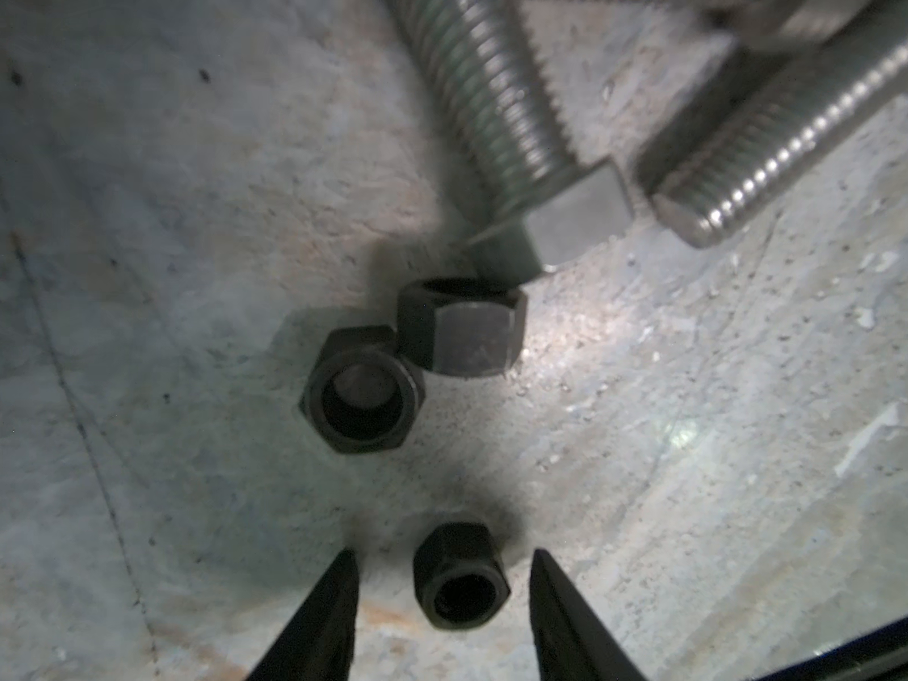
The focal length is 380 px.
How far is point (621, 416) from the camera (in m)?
0.091
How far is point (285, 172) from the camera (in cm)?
6.6
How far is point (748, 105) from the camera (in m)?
0.062
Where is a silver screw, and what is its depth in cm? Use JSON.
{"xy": [839, 83], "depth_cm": 5.7}
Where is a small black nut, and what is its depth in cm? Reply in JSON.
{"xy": [460, 585], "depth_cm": 9.2}
